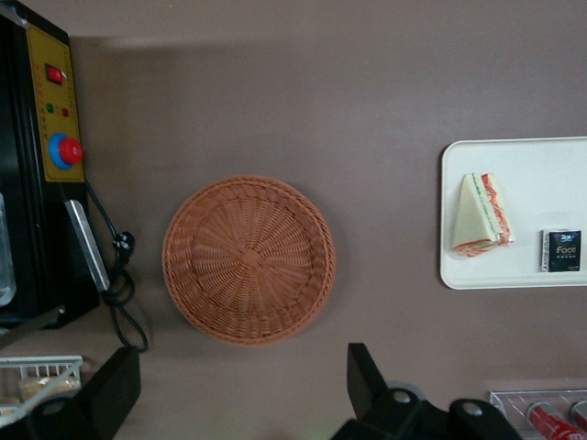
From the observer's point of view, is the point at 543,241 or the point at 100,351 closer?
the point at 543,241

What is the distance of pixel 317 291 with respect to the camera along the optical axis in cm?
61.1

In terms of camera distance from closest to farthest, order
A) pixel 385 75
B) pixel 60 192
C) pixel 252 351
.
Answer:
pixel 60 192 < pixel 385 75 < pixel 252 351

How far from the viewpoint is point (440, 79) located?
1.995 ft

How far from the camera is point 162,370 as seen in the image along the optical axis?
2.253 ft

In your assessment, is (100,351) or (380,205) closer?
(380,205)

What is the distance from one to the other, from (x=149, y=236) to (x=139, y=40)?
1.128 ft

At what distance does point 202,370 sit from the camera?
0.685 m

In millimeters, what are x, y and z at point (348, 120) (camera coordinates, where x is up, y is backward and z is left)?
(182, -620, -92)

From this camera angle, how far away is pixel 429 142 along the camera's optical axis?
62.2 cm

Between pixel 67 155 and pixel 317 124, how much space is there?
413 mm

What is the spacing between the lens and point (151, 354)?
682mm

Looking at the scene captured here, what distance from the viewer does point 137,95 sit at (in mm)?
623

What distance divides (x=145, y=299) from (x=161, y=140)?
29.6cm

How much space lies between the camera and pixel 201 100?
0.621 m

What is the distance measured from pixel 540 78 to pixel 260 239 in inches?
21.96

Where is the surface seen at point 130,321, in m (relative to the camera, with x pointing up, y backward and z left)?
(-0.182, -0.666, 0.311)

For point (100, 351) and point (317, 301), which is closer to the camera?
point (317, 301)

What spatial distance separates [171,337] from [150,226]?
0.216 metres

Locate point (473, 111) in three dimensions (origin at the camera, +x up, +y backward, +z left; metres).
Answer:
(0.197, -0.613, -0.308)

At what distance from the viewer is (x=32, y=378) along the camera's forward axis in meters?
0.683

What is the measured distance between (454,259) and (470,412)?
600mm

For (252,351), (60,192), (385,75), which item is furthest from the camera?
(252,351)
